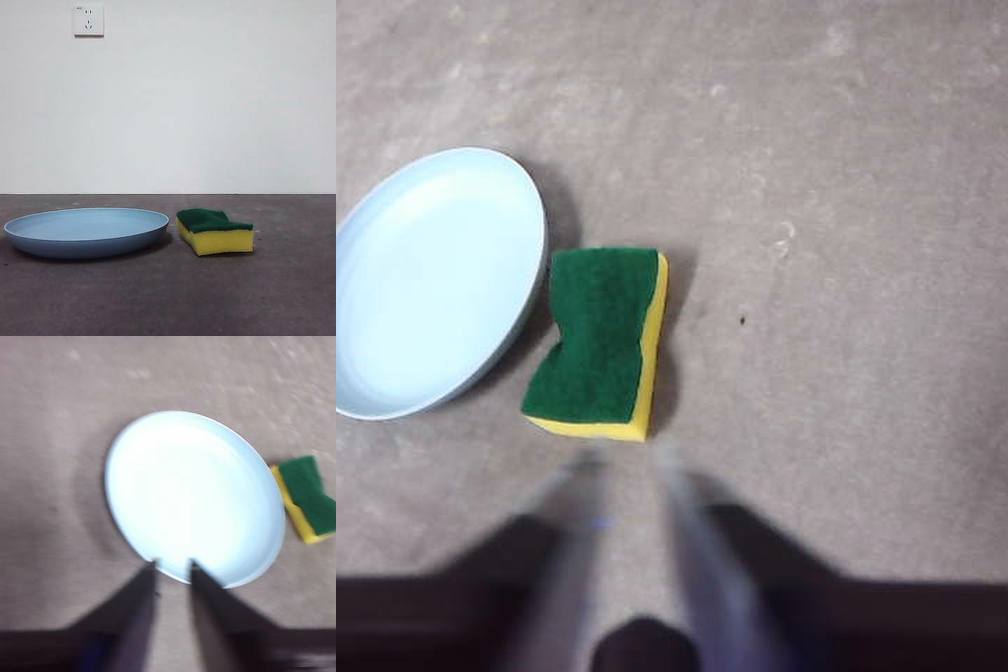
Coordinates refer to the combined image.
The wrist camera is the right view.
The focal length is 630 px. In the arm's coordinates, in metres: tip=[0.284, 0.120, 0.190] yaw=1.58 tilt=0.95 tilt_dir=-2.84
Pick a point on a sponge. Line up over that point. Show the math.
Sponge: pixel (596, 338)
Going straight down, the gripper lands at: (783, 583)
Offset right in the image ≈ -0.055 m
Offset up in the image ≈ 0.091 m
Image right, in the arm's axes = (cos(yaw), sin(yaw)) = (cos(1.58), sin(1.58)) = (-0.009, 1.000)
Image up, in the arm's axes = (-sin(yaw), cos(yaw)) = (-1.000, -0.009)
Move = offset right × image right + offset up × image up = -0.055 × (-0.009, 1.000) + 0.091 × (-1.000, -0.009) = (-0.091, -0.056) m
Target = tip + move = (0.284, 0.120) + (-0.091, -0.056) = (0.193, 0.064) m
Length of the move = √((-0.091)² + (-0.056)²) = 0.107 m
Lined up before the move (within 0.02 m)? 0.107 ≥ 0.02, so no
